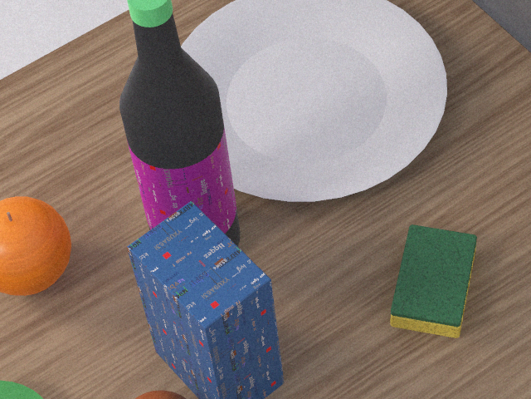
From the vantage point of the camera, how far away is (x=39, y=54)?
2.221m

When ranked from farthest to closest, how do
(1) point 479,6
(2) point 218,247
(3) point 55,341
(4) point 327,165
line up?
(1) point 479,6, (4) point 327,165, (3) point 55,341, (2) point 218,247

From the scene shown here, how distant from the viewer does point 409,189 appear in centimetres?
121.1

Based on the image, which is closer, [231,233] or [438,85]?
[231,233]

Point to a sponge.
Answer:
[433,281]

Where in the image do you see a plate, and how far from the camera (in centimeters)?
(320, 93), 127.5 centimeters

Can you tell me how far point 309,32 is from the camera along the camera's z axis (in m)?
1.316

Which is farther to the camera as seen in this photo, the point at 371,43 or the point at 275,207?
the point at 371,43

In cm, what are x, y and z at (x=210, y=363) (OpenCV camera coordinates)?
(-4.0, 11.9, 100.8)

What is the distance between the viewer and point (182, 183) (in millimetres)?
1069

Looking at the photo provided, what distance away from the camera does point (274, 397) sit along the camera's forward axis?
1.104 m

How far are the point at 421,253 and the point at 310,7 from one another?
0.304m

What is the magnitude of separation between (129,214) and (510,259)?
13.03 inches

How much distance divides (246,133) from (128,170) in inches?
4.41

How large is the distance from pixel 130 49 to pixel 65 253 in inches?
10.40

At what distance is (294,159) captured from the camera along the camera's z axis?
4.047ft

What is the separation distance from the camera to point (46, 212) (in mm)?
1142

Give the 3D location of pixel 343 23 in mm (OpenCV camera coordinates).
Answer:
(74, -166, 1314)

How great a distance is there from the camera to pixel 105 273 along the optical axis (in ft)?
3.881
